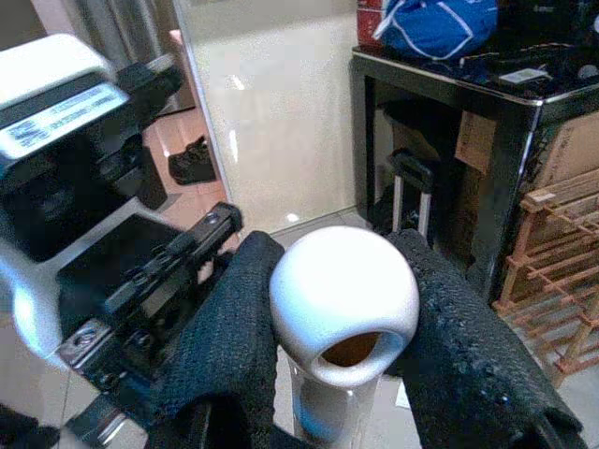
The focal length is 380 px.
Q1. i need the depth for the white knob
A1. 6.6 centimetres

